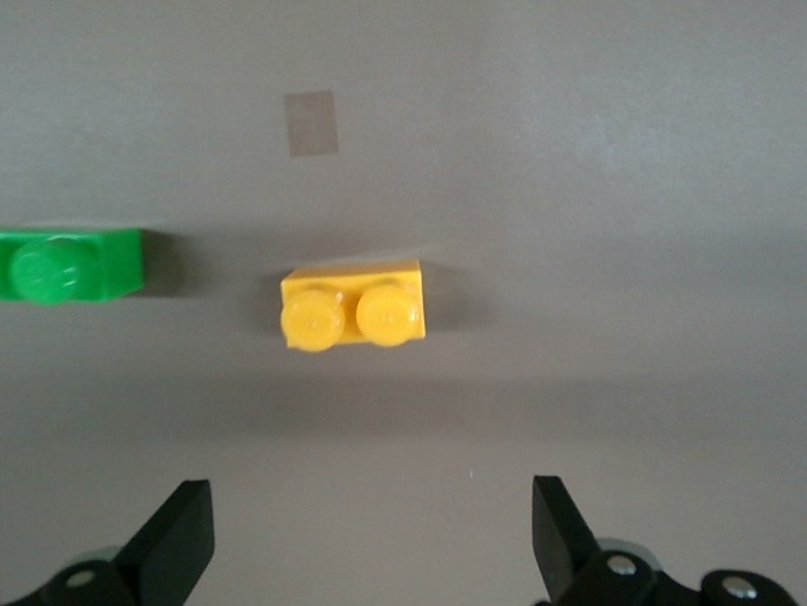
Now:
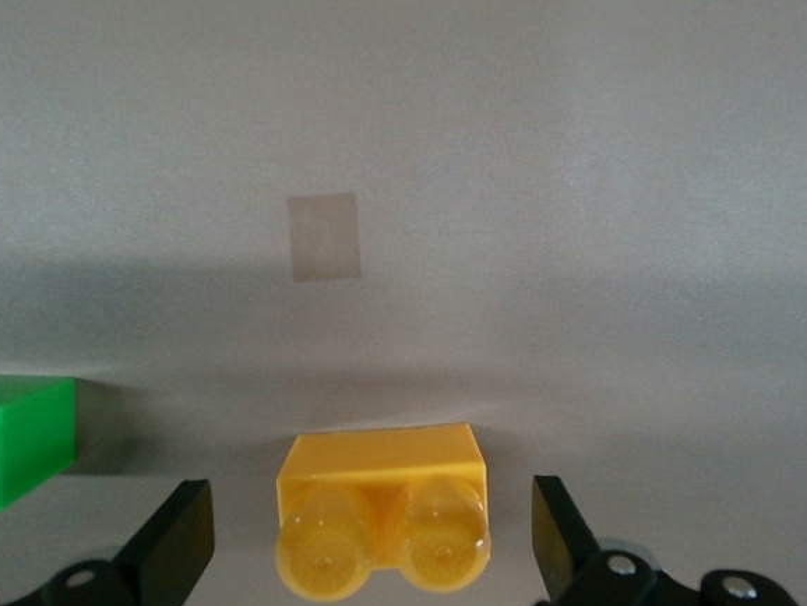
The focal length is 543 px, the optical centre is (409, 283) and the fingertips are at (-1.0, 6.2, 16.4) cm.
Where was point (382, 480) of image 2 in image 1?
[351, 286]
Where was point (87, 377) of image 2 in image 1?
[148, 228]
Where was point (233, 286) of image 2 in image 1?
[247, 160]
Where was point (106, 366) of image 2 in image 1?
[161, 220]
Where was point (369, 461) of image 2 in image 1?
[343, 275]
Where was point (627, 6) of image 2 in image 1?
out of view
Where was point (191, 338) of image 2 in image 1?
[220, 198]
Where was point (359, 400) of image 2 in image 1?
[339, 242]
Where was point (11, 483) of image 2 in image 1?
[111, 287]
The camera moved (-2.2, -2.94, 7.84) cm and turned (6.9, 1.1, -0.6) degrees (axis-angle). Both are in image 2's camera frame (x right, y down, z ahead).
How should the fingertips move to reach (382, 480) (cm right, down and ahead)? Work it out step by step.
Match in image 1: (351, 286)
Lens distortion: small
Without the rotation = (351, 286) rotated by (-6.9, -1.1, 0.6) degrees = (340, 351)
Parallax in y = 351 - 480 = -129 px
Pixels from centre = 351 - 283 = 68 px
Depth = (focal length × move down - pixels from centre × move ahead) / parallax = (543 × (-2.94) - 68 × 7.84) / (-129) = (-1596.42 - 533.12) / (-129) = -2129.54 / (-129) = 16.5 cm
Right of the camera = (x - centre x) × depth / focal length = (382 - 409) × 16.5 / 543 = -0.8 cm
Down from the camera = (y - centre y) × depth / focal length = (480 - 283) × 16.5 / 543 = 6.0 cm
From the fingertips = (right, down, depth) - fingertips = (-0.8, 6.0, 16.5) - (-1.0, 6.2, 16.4) = (0.2, -0.2, 0.1) cm
Between the fingers? yes
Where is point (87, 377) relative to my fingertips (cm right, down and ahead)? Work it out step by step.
Match in image 1: (148, 228)
Lens distortion: small
Without the rotation = (148, 228) rotated by (-6.9, -1.1, 0.6) degrees = (137, 291)
Parallax in y = 291 - 377 = -86 px
Pixels from centre = 291 - 283 = 8 px
Depth = (focal length × move down - pixels from centre × move ahead) / parallax = (543 × (-2.94) - 8 × 7.84) / (-86) = (-1596.42 - 62.72) / (-86) = -1659.14 / (-86) = 19.3 cm
Right of the camera ≈ -11.6 cm
Down from the camera ≈ 3.4 cm
From the fingertips = (right, down, depth) - fingertips = (-11.6, 3.4, 19.3) - (-1.0, 6.2, 16.4) = (-10.6, -2.8, 2.9) cm
Between the fingers? no
